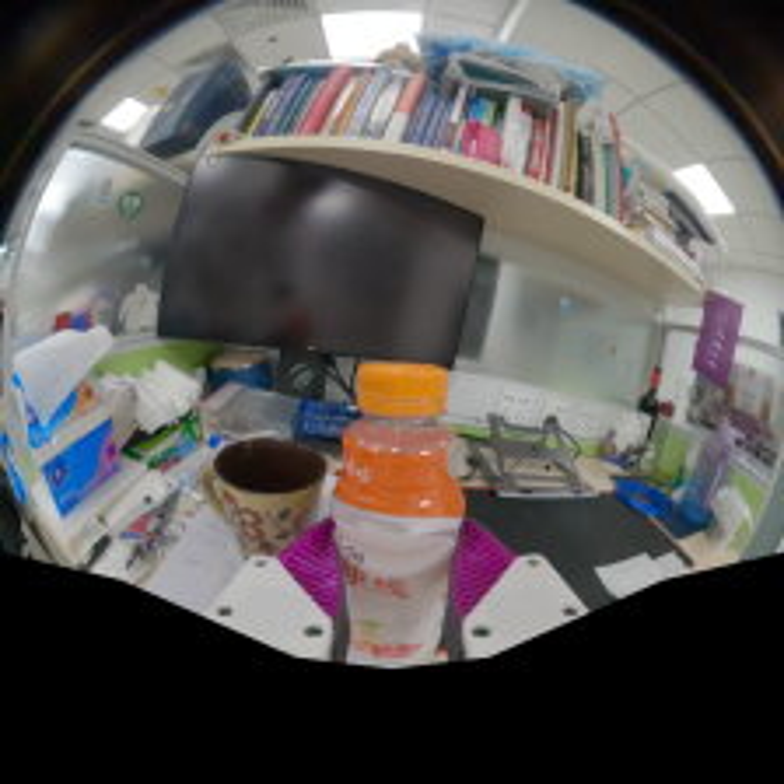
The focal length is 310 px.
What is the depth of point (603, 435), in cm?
68.1
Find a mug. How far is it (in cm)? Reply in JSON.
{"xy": [267, 484], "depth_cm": 25.5}
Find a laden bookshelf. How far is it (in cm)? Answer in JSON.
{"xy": [456, 141], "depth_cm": 37.6}
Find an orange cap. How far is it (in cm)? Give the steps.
Pixel: (404, 390)
Edges: (358, 390), (446, 390)
Size in the image = 446 - 358 = 88 px
Physical size: about 3.1 cm
Depth = focal length * physical size / size in the image = 310 * 3.1 / 88 = 10.9 cm
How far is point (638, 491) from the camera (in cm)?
48.3
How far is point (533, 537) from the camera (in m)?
0.347
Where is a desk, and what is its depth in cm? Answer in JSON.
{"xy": [561, 526], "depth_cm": 37.3}
